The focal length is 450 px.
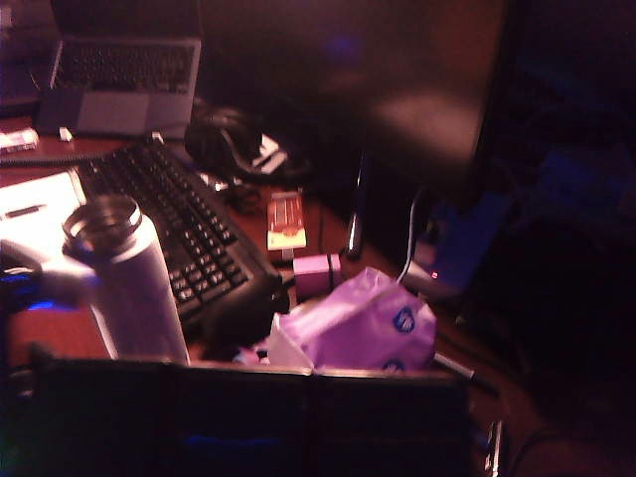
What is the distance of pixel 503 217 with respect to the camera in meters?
0.630

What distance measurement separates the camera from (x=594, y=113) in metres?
0.846

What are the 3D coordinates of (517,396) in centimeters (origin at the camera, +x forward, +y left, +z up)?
(43.9, -18.7, -15.4)

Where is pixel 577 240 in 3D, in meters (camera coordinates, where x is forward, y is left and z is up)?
(0.623, -0.348, -0.005)

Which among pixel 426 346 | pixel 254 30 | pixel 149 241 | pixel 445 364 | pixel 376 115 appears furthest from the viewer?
pixel 254 30

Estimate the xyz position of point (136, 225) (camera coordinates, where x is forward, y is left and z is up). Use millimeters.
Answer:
(335, 138, 9)

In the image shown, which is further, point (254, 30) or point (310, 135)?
point (310, 135)

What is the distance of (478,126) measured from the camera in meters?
0.403

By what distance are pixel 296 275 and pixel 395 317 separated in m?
0.153

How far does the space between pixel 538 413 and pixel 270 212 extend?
415 mm

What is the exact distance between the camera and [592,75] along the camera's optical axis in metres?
0.853

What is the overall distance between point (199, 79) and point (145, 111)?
0.440 feet

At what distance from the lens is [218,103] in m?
0.919

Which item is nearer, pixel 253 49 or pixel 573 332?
pixel 573 332

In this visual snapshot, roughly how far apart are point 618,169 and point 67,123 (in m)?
0.972

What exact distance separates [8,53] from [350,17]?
1.003m

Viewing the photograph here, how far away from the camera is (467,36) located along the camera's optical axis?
0.381 metres

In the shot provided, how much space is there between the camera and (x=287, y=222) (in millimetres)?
636

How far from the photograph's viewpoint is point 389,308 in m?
0.414

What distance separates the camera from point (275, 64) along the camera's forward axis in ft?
2.284

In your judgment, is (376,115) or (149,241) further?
(376,115)

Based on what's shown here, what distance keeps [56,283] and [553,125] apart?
35.84 inches

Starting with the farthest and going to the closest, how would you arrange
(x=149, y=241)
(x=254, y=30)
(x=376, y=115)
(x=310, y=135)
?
(x=310, y=135) > (x=254, y=30) > (x=376, y=115) > (x=149, y=241)
